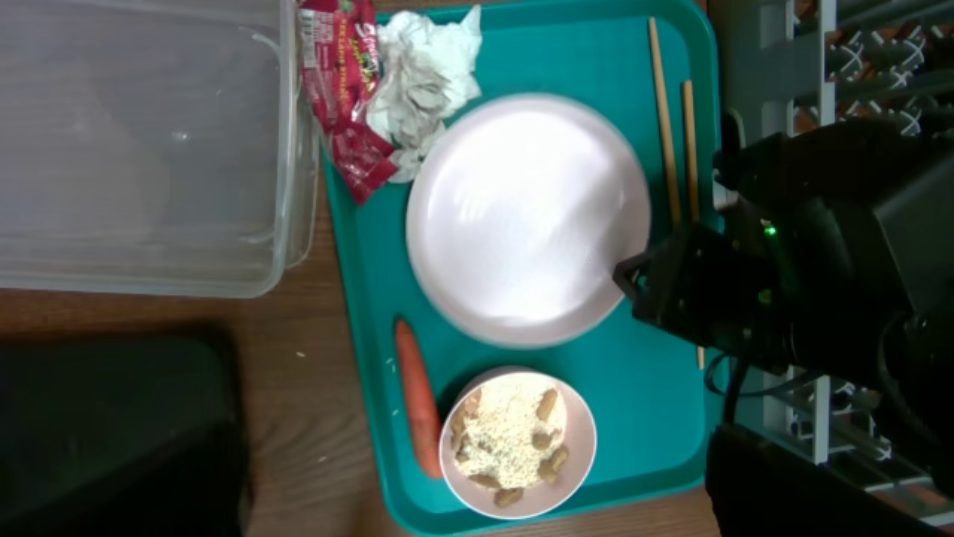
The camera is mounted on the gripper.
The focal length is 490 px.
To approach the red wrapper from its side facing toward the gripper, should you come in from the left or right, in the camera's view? right
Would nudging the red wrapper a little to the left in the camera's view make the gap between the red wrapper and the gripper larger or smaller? larger
